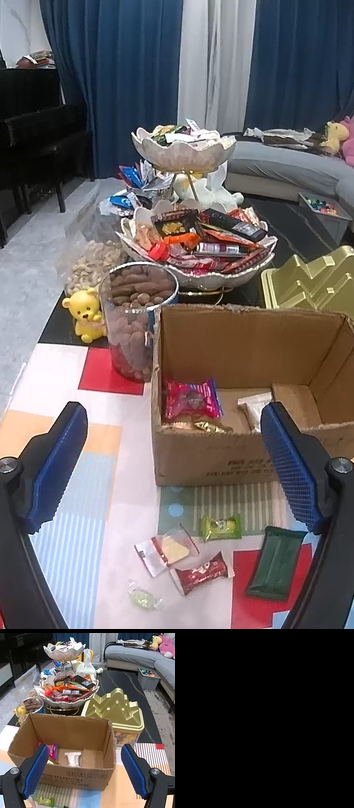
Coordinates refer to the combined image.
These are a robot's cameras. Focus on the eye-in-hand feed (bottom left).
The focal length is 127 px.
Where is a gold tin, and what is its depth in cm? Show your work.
Location: (114, 710)
Edges: (93, 695), (140, 734)
Size in pixels = √((140 − 93)² + (734 − 695)²) = 61 px
Physical size ≈ 19.4 cm
Distance = focal length × physical size / size in pixels = 127 × 19.4 / 61 = 40.4 cm
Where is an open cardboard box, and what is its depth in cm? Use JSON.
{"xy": [74, 777], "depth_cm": 24.7}
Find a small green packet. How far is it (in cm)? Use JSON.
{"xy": [46, 801], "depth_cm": 26.9}
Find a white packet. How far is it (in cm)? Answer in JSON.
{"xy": [73, 759], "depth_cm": 36.9}
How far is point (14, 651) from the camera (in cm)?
152.8
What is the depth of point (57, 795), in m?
0.296
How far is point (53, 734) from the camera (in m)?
0.382
